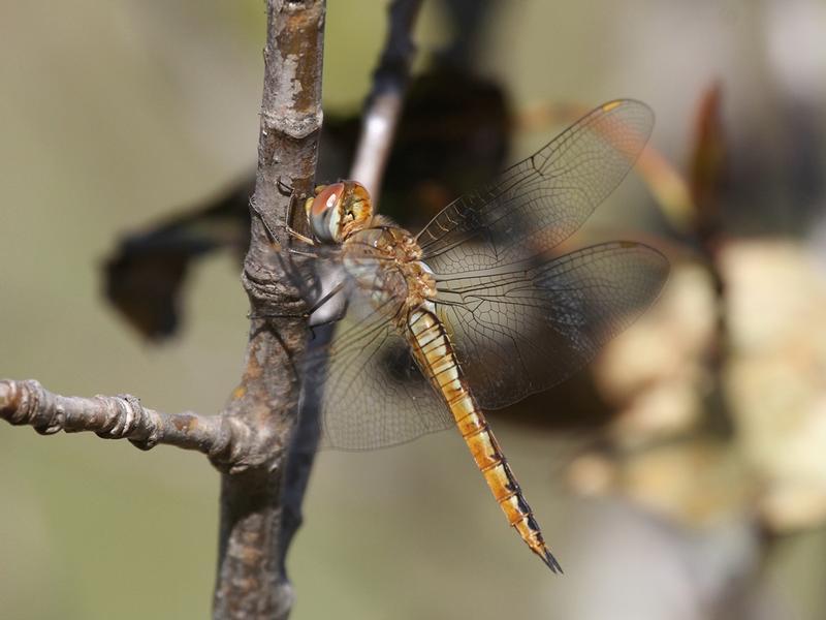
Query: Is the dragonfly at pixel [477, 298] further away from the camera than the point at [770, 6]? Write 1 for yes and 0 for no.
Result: 0
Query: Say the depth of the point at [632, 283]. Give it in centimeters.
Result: 15.6 centimeters
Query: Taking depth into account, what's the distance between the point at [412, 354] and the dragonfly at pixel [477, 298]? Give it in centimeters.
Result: 1.0 centimeters
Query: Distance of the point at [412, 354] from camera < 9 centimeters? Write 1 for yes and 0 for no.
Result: 0
